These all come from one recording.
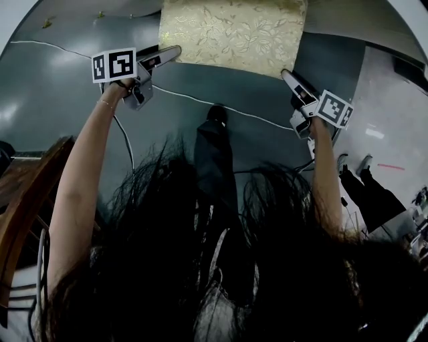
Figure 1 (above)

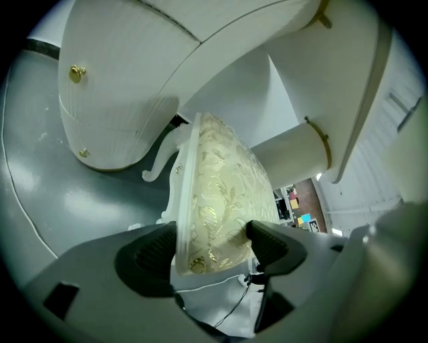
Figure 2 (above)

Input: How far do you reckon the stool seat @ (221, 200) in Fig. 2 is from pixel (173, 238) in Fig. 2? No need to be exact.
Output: 52 mm
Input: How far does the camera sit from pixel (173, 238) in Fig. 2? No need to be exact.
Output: 70 mm
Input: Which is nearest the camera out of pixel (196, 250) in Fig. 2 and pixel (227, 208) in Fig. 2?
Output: pixel (196, 250) in Fig. 2
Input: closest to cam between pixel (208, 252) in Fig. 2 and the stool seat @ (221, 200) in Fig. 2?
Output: pixel (208, 252) in Fig. 2
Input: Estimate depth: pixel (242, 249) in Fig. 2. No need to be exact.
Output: 82 mm
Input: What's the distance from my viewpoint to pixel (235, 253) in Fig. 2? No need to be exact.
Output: 77 mm
